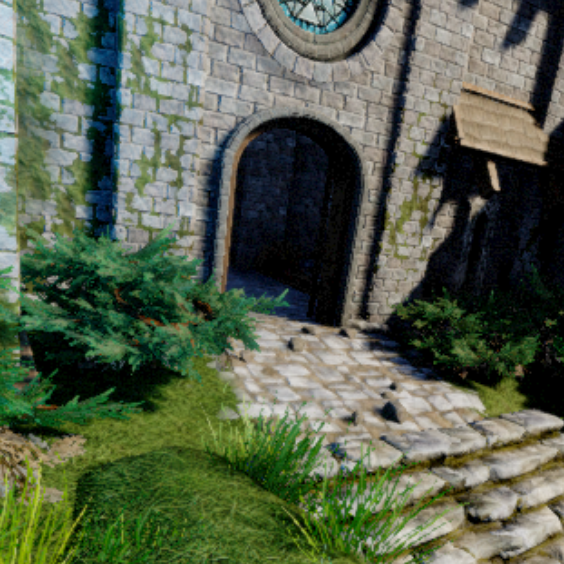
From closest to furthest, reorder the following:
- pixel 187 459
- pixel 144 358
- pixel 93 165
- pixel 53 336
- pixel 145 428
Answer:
pixel 187 459 → pixel 144 358 → pixel 145 428 → pixel 53 336 → pixel 93 165

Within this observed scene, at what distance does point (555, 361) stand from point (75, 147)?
765 centimetres

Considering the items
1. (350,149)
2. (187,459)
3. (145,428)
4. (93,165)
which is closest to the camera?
(187,459)

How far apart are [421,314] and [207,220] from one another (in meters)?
3.32

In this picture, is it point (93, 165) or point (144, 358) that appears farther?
point (93, 165)

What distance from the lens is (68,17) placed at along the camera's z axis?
23.2ft

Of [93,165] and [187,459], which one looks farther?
[93,165]

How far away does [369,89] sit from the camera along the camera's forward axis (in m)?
8.59

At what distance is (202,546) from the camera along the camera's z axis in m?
3.03

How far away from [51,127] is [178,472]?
4.75 meters

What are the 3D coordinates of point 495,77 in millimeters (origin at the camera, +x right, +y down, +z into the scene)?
(3402, -3114, 9590)

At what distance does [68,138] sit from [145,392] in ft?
10.7

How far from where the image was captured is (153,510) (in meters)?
3.45

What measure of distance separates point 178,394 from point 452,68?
6331mm

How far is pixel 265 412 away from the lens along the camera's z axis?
574cm

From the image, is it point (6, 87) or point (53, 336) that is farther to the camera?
point (53, 336)

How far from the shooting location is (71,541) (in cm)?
333

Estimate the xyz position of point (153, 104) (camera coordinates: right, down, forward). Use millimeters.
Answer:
(-1432, -1940, 7340)

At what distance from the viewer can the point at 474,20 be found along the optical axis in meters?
9.01

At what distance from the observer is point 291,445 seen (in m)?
4.09

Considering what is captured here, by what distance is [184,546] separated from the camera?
9.98 feet

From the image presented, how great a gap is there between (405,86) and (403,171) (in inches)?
44.3

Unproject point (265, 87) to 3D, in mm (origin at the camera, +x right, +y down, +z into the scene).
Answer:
(-158, -2349, 7976)
